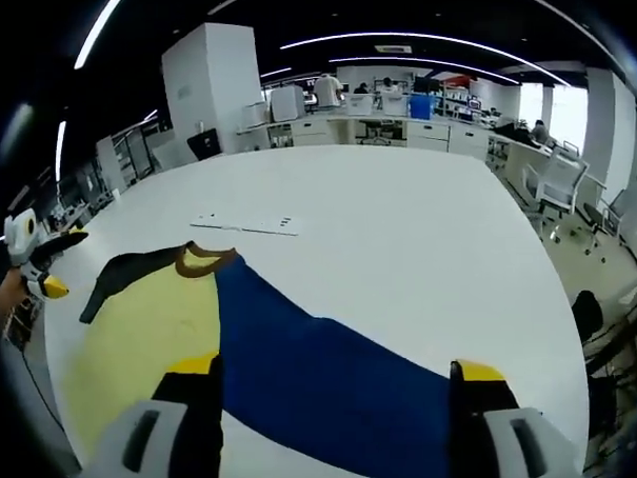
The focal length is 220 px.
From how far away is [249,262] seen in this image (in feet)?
1.049

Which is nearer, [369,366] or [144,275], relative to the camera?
[369,366]

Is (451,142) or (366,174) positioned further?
(451,142)

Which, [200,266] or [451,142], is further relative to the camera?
[451,142]

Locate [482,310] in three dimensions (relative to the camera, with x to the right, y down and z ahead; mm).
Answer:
(189, 79, 195)

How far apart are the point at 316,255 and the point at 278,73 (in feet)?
23.249

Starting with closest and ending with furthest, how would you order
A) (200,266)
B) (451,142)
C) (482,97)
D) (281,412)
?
(281,412)
(200,266)
(451,142)
(482,97)

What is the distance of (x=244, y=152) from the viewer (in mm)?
2754

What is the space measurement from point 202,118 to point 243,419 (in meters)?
3.120

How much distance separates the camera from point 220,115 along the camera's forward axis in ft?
7.433

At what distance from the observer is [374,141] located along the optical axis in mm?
3889

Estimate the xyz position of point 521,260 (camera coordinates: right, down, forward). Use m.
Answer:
(0.319, 0.026, 0.240)

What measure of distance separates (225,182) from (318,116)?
6.355 feet

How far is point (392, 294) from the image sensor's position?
0.240m

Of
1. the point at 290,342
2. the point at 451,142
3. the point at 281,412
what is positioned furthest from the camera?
the point at 451,142

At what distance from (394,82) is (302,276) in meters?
6.517

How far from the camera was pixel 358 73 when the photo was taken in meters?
4.917

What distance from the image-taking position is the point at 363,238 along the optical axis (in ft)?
1.083

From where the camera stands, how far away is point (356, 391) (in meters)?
0.155

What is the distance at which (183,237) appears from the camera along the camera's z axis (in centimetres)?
42.2

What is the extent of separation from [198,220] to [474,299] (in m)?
0.551

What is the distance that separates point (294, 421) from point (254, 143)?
3256 mm

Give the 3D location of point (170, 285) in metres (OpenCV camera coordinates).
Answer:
(-0.240, 0.069, 0.293)
